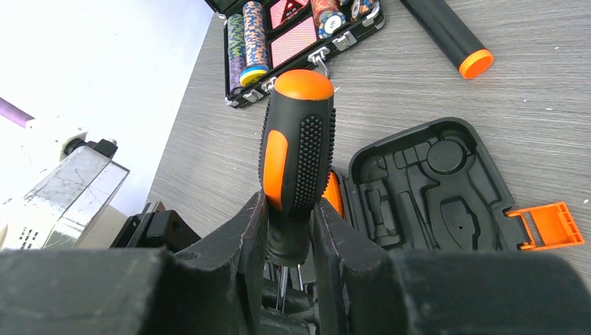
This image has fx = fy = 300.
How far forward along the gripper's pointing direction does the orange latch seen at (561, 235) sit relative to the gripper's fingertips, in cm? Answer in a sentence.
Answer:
The forward offset of the orange latch seen at (561, 235) from the gripper's fingertips along the tool axis is 3.7 cm.
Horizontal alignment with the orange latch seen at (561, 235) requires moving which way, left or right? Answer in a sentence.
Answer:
The orange latch seen at (561, 235) is positioned to the gripper's right.
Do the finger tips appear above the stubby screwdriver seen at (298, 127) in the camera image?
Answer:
No.
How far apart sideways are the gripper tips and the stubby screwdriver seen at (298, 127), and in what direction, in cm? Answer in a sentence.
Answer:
To be in line with the stubby screwdriver, the fingertips should slide 0.4 cm to the right.
